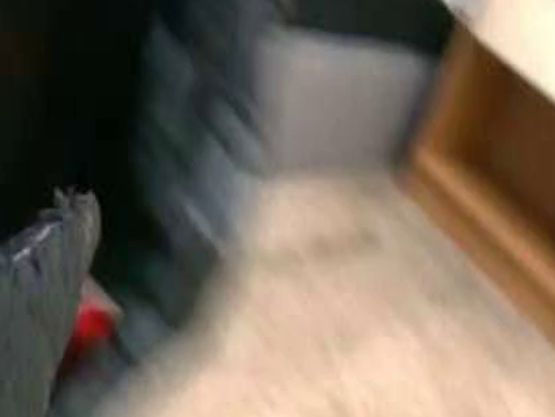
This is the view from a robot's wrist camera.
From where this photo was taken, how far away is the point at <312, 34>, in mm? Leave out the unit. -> 1041
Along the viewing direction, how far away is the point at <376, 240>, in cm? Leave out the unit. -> 111.5
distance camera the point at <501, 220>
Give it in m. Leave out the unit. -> 1.241
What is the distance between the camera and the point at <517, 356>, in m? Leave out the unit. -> 1.038
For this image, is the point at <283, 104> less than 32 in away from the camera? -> No
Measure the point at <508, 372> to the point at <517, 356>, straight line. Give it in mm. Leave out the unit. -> 57
